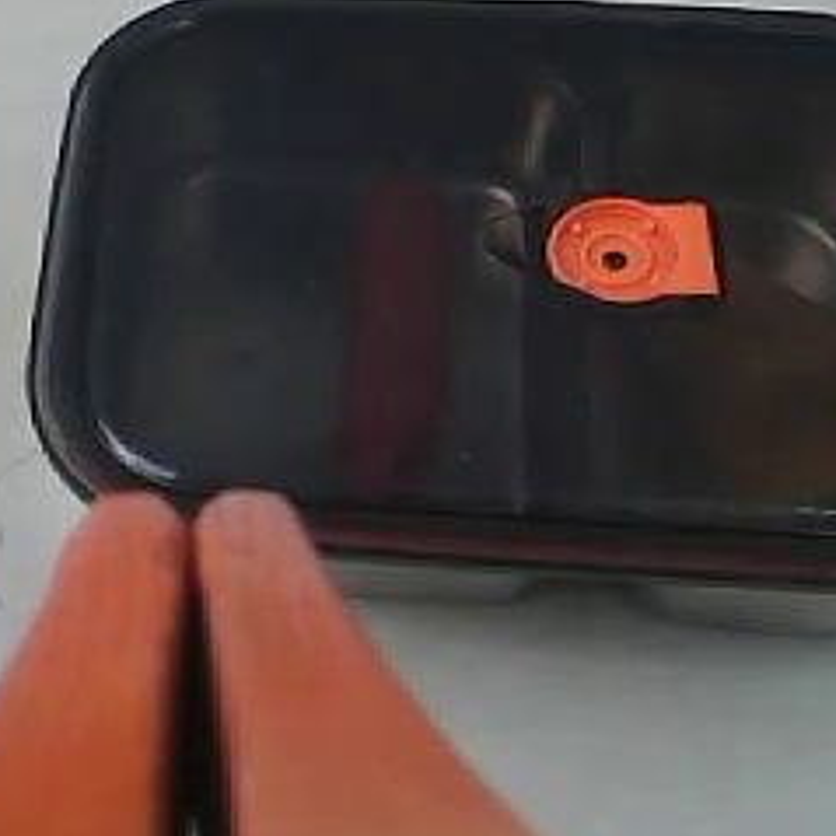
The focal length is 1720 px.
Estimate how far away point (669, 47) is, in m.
0.444
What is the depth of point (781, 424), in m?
0.372
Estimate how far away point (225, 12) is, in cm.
44.8
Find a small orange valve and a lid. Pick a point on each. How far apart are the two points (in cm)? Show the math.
Small orange valve: pixel (620, 250), depth ≈ 40.0 cm
Lid: pixel (543, 285), depth ≈ 39.7 cm
Difference across the image ≈ 2.0 cm
Depth difference = 40.0 - 39.7 = 0.3 cm
Straight-line distance = √(difference across the image² + depth difference²) = √(2.0² + 0.3²) = 2.0 cm
